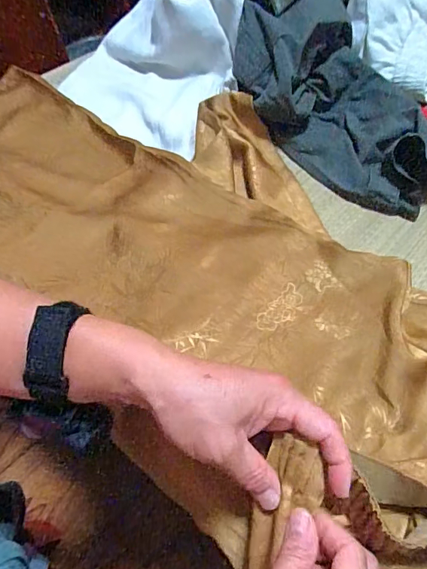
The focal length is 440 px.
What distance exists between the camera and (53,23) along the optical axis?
4.022 feet

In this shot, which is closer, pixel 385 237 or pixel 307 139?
pixel 385 237

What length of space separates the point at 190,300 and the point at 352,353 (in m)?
0.156

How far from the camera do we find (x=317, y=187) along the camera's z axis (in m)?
0.512

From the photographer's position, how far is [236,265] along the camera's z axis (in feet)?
1.423

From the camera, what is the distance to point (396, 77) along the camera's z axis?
577 mm

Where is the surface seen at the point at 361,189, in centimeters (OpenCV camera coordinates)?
(17.1, -11.1, 48.7)

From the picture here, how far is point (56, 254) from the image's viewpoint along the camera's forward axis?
489 millimetres

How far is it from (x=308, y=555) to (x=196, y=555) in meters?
0.582

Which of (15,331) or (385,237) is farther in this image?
(385,237)

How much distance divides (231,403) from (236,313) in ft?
0.449

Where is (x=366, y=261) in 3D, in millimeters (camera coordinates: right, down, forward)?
(145, -22, 399)

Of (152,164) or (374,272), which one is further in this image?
(152,164)

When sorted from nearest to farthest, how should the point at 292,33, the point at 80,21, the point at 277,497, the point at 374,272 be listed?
1. the point at 277,497
2. the point at 374,272
3. the point at 292,33
4. the point at 80,21

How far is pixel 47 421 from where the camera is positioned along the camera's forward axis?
0.871 metres

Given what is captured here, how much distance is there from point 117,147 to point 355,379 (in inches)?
15.74

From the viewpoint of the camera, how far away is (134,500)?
82.3cm

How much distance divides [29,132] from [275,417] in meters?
0.512

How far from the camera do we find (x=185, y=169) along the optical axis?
20.04 inches

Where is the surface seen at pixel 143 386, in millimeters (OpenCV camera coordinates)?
(-43, 64, 290)

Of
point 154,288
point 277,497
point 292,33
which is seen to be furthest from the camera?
point 292,33

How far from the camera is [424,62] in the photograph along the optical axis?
1.933ft

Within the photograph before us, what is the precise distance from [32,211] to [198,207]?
0.181 meters
